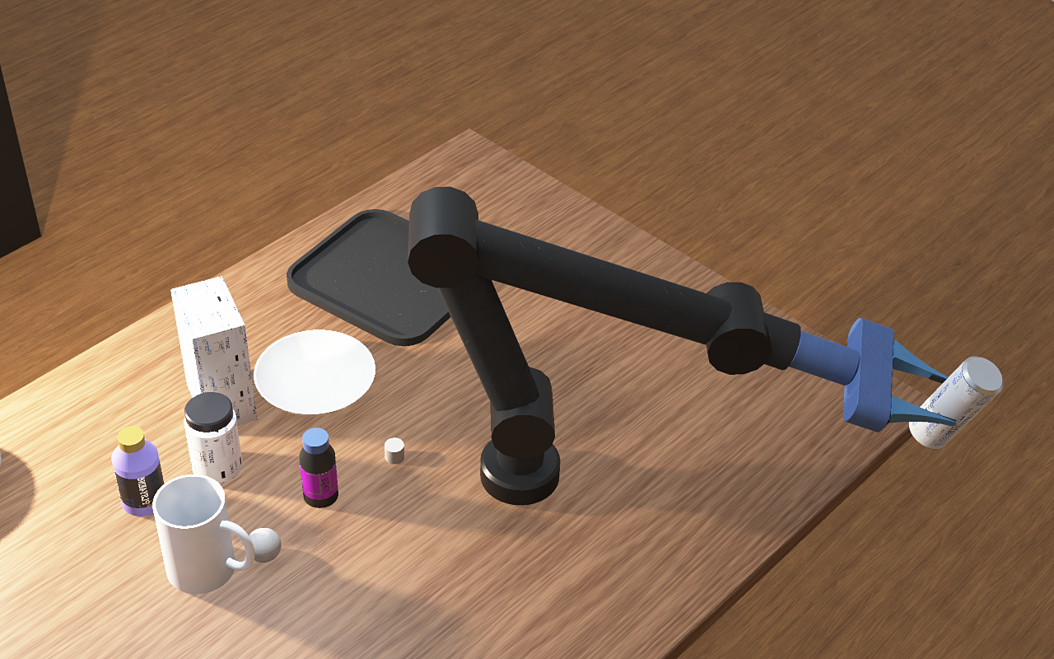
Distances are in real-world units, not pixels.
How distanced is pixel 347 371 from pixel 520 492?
31.6 cm

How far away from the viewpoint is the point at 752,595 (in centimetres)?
262.9

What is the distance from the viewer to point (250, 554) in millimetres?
1708

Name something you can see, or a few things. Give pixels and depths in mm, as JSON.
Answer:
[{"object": "bowl", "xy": [314, 372], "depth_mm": 2005}, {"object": "ball", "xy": [265, 544], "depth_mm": 1753}]

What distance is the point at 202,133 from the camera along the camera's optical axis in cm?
356.8

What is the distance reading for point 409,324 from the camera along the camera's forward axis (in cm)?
208.0

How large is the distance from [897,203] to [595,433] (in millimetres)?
1724

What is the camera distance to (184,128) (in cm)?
358.2

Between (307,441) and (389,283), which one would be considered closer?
(307,441)

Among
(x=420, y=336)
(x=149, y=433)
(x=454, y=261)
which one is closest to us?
(x=454, y=261)

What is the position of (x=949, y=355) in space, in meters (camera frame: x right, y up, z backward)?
(0.845, -0.052, -3.084)

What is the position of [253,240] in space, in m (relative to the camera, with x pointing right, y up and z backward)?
(-0.584, 0.189, -3.288)

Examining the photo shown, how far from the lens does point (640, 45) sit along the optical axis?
3.896 meters

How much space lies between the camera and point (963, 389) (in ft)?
5.807

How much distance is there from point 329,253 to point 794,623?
1027 mm

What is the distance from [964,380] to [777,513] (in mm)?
273

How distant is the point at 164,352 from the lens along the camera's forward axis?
2.030 meters

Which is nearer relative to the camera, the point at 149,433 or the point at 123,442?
the point at 123,442
